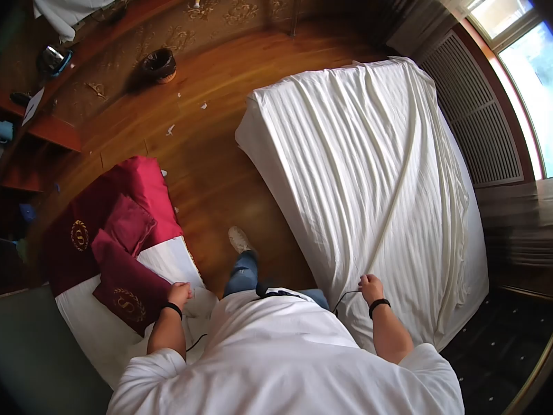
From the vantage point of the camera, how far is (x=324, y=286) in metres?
1.036

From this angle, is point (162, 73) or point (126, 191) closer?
point (126, 191)

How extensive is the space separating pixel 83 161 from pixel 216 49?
62.34 inches

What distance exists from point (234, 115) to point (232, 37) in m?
0.793

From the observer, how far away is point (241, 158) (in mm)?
1395

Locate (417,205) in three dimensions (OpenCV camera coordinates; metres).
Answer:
(0.753, -0.009, 0.955)

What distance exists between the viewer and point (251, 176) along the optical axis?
55.58 inches

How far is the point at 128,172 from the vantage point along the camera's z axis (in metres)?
0.909

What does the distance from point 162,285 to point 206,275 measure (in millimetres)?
562

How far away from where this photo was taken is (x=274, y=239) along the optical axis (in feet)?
4.210

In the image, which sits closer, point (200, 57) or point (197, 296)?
point (197, 296)

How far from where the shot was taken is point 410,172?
3.120ft

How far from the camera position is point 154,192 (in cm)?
100.1

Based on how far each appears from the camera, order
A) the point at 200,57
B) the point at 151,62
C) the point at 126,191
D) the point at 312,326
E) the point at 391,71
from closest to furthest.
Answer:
the point at 312,326 → the point at 126,191 → the point at 391,71 → the point at 151,62 → the point at 200,57

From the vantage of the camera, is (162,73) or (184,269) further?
(162,73)

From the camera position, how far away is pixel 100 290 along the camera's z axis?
0.776 meters

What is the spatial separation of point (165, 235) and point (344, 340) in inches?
38.47

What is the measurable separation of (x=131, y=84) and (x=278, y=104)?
135.8cm

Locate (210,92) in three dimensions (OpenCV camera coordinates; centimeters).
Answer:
(-48.3, -84.7, 134.6)

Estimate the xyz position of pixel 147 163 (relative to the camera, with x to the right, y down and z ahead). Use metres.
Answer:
(-0.732, -0.246, 1.030)

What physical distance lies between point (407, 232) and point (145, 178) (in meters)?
1.409

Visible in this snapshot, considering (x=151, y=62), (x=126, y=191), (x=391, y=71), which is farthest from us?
(x=151, y=62)

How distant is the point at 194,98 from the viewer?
1.359 meters
